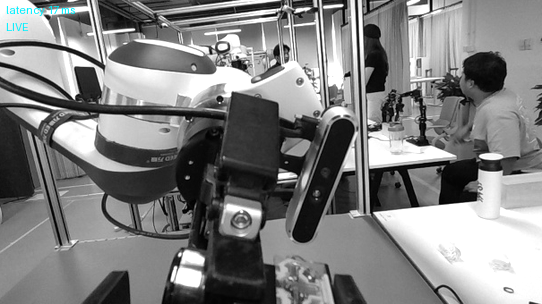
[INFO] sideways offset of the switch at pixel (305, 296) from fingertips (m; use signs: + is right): +0.030
